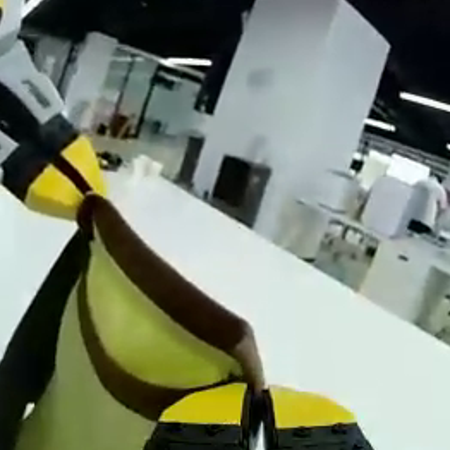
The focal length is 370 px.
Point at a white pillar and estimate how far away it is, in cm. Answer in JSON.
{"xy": [296, 98], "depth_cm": 284.0}
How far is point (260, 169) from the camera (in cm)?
283.6
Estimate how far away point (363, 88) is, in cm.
320.0
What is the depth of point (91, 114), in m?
5.73
